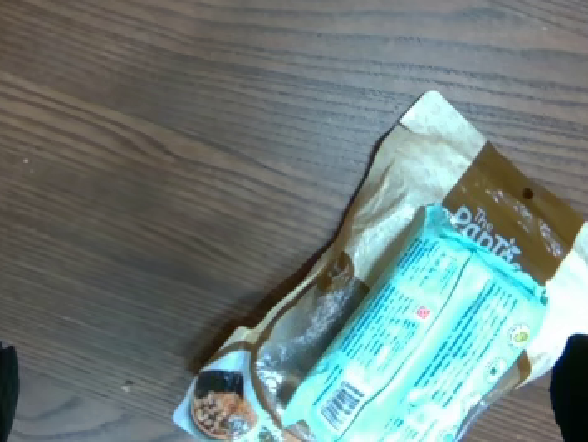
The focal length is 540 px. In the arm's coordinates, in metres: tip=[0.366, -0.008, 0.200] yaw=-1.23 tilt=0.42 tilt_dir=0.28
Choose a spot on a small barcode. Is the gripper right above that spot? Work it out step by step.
Small barcode: at (343, 402)
Where the gripper would land: (253, 220)
Error right in the image ≈ 0.043 m
Error up in the image ≈ -0.080 m
Image right, in the arm's axes = (cos(yaw), sin(yaw)) = (cos(-1.23), sin(-1.23)) = (0.334, -0.942)
Image up, in the arm's axes = (-sin(yaw), cos(yaw)) = (0.942, 0.334)
Move = error right · image right + error up · image up = 0.043 · (0.334, -0.942) + (-0.080) · (0.942, 0.334) = (-0.061, -0.067) m
New position = tip + move = (0.366, -0.008) + (-0.061, -0.067) = (0.305, -0.075) m
Length of the move = √((-0.061)² + (-0.067)²) = 0.091 m
Lined up (within 0.02 m)? 0.091 ≥ 0.02, so no
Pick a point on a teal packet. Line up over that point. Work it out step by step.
Teal packet: at (439, 331)
Where the gripper would land: (253, 220)
Error right in the image ≈ 0.087 m
Error up in the image ≈ -0.045 m
Image right, in the arm's axes = (cos(yaw), sin(yaw)) = (cos(-1.23), sin(-1.23)) = (0.334, -0.942)
Image up, in the arm's axes = (-sin(yaw), cos(yaw)) = (0.942, 0.334)
Move = error right · image right + error up · image up = 0.087 · (0.334, -0.942) + (-0.045) · (0.942, 0.334) = (-0.013, -0.097) m
New position = tip + move = (0.366, -0.008) + (-0.013, -0.097) = (0.353, -0.105) m
Length of the move = √((-0.013)² + (-0.097)²) = 0.098 m
Lined up already (within 0.02 m)? 0.098 ≥ 0.02, so no
